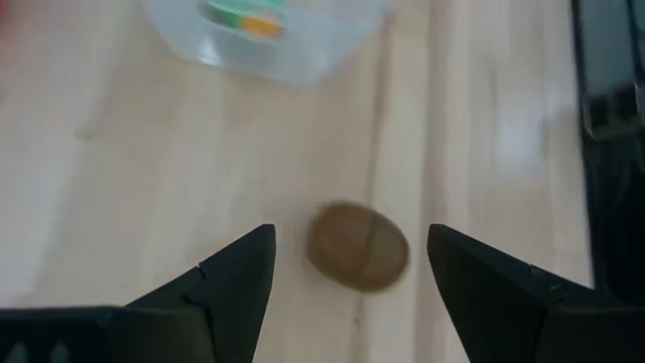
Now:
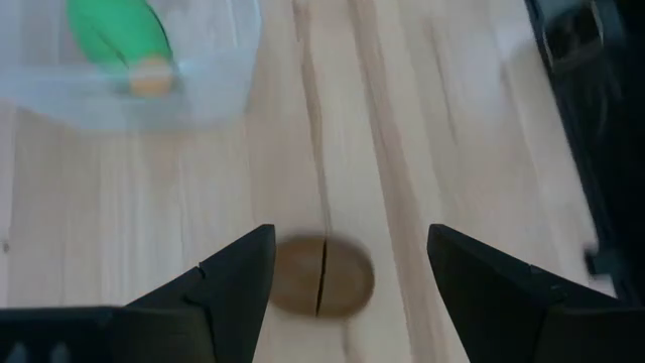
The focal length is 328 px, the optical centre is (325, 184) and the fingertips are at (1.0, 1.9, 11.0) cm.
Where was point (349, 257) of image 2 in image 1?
[391, 231]
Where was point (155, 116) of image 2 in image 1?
[242, 58]
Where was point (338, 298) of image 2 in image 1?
[375, 268]
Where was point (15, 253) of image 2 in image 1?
[88, 145]
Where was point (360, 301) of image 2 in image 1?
[388, 279]
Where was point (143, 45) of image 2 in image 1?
out of view
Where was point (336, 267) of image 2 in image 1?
[379, 237]
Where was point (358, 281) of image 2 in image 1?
[397, 254]
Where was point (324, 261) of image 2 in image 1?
[371, 228]
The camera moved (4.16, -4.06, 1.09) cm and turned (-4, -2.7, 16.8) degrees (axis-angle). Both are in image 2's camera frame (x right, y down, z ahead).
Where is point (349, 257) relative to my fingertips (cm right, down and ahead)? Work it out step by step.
Match in image 1: (391, 231)
Lens distortion: small
Without the rotation = (391, 231) rotated by (4, 2.7, -16.8) degrees = (414, 185)
Shift in y = 185 - 257 = -72 px
Pixels from centre = 185 - 184 = 1 px
Depth = (focal length * move down - pixels from centre * move ahead) / shift = (328 * (-4.06) - 1 * 1.09) / (-72) = (-1331.68 - 1.09) / (-72) = -1332.77 / (-72) = 18.5 cm
Right of the camera = (x - centre x) * depth / focal length = (349 - 325) * 18.5 / 328 = 1.4 cm
Down from the camera = (y - centre y) * depth / focal length = (257 - 184) * 18.5 / 328 = 4.1 cm
Offset = (right, down, depth) - fingertips = (1.4, 4.1, 18.5) - (1.0, 1.9, 11.0) = (0.4, 2.2, 7.5) cm
Between the fingers? no
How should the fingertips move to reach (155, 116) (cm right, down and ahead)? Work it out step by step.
Match in image 1: (242, 58)
Lens distortion: small
Without the rotation = (242, 58) rotated by (4, 2.7, -16.8) degrees = (220, 61)
Shift in x = 220 - 155 = 65 px
Pixels from centre = 220 - 325 = -105 px
Depth = (focal length * move right - pixels from centre * move ahead) / shift = (328 * 4.16 - (-105) * 1.09) / 65 = (1364.48 - (-114.45)) / 65 = 1478.93 / 65 = 22.8 cm
Right of the camera = (x - centre x) * depth / focal length = (155 - 325) * 22.8 / 328 = -11.8 cm
Down from the camera = (y - centre y) * depth / focal length = (116 - 184) * 22.8 / 328 = -4.7 cm
Offset = (right, down, depth) - fingertips = (-11.8, -4.7, 22.8) - (1.0, 1.9, 11.0) = (-12.8, -6.6, 11.8) cm
Between the fingers? no
